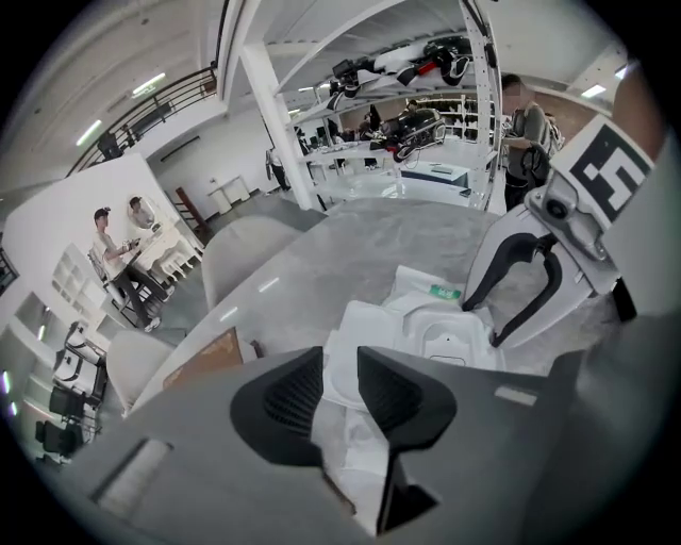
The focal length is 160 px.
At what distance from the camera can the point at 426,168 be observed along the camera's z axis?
1.461m

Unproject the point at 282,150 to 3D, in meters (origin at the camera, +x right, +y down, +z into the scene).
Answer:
(-0.764, -1.592, 1.818)

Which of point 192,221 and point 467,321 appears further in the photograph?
point 192,221

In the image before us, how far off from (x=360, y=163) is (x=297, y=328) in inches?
109.46

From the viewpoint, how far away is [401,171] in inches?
60.06

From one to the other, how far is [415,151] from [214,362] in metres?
1.185

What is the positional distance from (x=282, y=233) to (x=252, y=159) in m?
5.241

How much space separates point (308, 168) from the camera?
211.8 cm

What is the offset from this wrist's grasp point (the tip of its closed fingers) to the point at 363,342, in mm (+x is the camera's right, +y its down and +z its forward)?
(14, 13, 26)

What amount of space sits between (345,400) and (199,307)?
2287 millimetres

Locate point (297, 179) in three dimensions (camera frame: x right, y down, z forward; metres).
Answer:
(-0.613, -1.311, 2.149)

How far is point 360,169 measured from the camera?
2302 millimetres

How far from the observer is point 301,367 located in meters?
0.082

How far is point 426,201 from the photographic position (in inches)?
13.58

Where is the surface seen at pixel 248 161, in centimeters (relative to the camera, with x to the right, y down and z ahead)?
(-269.1, -318.5, 387.5)

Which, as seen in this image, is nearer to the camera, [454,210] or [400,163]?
[454,210]

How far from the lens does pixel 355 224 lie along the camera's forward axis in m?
0.344

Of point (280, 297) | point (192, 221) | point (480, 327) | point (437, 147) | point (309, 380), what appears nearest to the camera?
point (309, 380)

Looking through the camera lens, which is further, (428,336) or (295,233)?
(295,233)

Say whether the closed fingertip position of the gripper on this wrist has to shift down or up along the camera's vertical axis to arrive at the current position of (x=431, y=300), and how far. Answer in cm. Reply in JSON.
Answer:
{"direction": "up", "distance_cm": 2.1}

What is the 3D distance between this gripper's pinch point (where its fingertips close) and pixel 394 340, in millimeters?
46

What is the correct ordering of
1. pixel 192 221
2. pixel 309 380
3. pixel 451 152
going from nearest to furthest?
pixel 309 380 → pixel 451 152 → pixel 192 221

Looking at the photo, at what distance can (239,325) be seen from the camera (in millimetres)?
230

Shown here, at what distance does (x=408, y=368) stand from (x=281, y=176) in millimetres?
4694

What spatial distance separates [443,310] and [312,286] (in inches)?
7.19

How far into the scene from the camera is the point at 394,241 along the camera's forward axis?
27.8 centimetres

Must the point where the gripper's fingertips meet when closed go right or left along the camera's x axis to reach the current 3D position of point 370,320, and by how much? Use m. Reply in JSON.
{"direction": "right", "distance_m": 0.022}
